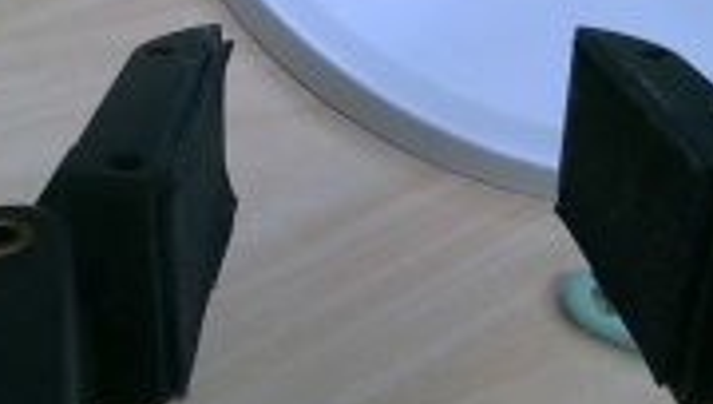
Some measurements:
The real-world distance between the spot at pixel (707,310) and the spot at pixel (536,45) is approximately 134 mm.
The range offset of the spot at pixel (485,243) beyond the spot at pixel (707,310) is 108 mm.
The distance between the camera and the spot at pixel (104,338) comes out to 84 mm.
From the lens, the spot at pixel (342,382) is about 171 mm away.
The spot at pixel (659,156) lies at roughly 89 mm from the camera.
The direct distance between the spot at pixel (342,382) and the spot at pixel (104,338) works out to 92 mm.
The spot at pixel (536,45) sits 210 mm from the camera.
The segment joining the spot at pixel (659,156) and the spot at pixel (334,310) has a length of 99 mm.
